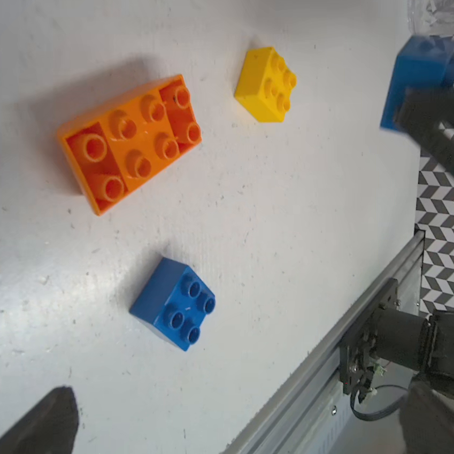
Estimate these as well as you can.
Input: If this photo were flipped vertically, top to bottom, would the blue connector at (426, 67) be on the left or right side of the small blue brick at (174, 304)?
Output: right
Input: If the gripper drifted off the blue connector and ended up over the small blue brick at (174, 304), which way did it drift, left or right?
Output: left
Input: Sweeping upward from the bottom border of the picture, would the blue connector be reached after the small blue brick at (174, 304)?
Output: yes
